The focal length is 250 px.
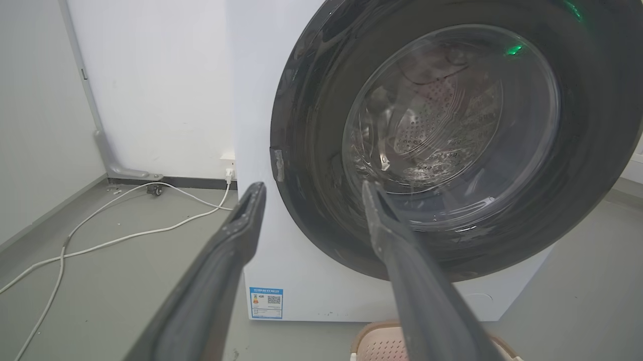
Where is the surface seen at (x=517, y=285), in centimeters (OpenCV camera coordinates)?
(44.0, 25.3, 53.2)

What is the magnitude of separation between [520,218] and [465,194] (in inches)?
3.46

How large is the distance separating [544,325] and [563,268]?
0.270m

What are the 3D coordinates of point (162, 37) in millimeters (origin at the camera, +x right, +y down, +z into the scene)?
(-520, -444, 796)

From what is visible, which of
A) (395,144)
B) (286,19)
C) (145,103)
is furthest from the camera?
(145,103)

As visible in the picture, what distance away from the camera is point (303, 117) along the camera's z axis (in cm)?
31.2

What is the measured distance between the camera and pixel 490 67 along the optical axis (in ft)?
1.089

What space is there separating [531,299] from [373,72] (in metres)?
0.781

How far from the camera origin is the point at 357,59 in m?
0.294

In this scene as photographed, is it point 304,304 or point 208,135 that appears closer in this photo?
point 304,304

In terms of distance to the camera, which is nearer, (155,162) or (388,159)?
(388,159)

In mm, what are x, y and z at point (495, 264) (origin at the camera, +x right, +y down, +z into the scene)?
(303, 161, 417)

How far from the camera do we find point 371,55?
29.5 centimetres

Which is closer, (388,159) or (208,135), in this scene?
(388,159)

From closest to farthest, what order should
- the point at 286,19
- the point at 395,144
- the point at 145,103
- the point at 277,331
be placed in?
the point at 286,19 → the point at 395,144 → the point at 277,331 → the point at 145,103

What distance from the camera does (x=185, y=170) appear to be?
1067 mm

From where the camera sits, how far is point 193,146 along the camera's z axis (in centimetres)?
101.2

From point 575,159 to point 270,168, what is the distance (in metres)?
0.438

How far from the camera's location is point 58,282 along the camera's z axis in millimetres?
642

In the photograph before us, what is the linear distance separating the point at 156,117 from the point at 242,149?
31.58 inches

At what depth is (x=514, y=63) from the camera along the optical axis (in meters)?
0.315

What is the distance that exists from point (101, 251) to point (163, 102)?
549mm

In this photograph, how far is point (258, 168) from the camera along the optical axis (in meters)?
0.370
